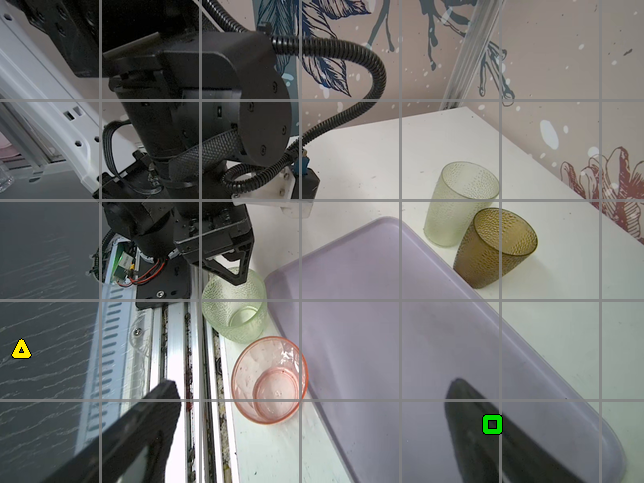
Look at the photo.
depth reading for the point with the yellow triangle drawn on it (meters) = 0.334
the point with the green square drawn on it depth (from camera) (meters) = 0.075
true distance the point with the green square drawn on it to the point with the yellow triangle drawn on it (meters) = 0.508
